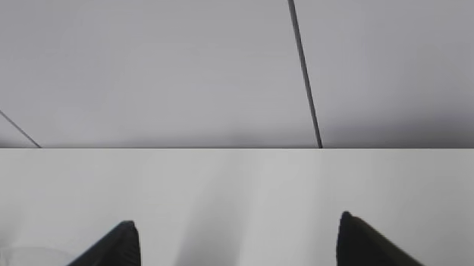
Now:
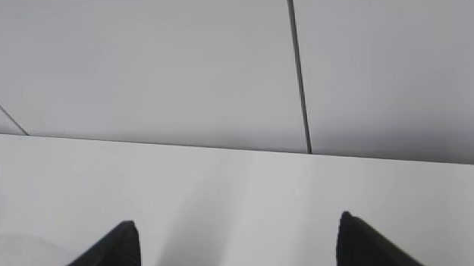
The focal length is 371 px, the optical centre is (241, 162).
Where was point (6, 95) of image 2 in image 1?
[16, 110]
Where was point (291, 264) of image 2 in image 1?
[307, 260]
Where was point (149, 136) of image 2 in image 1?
[158, 140]
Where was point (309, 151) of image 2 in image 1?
[320, 146]
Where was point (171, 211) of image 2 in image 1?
[184, 214]
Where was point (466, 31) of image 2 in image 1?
[471, 13]
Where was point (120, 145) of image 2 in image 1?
[130, 151]
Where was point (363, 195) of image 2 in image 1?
[377, 187]
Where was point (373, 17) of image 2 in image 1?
[375, 5]
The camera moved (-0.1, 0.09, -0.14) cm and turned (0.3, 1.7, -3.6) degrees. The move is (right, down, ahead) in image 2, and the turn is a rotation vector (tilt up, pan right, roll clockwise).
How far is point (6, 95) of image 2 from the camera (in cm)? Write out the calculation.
Same point in image 1: (16, 110)
Lens distortion: small
Corrected for the turn = (16, 110) rotated by (-0.3, -1.7, 3.6) degrees = (5, 96)
Shift in x = 5 − 6 = -1 px, too small to triangulate
Depth by eye ≈ 47.8 cm
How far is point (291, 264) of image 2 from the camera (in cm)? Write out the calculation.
Same point in image 1: (307, 260)
Lens distortion: small
Corrected for the turn = (307, 260) rotated by (-0.3, -1.7, 3.6) degrees = (289, 265)
Shift in x = 289 − 291 = -2 px, too small to triangulate
Depth by eye ≈ 33.3 cm
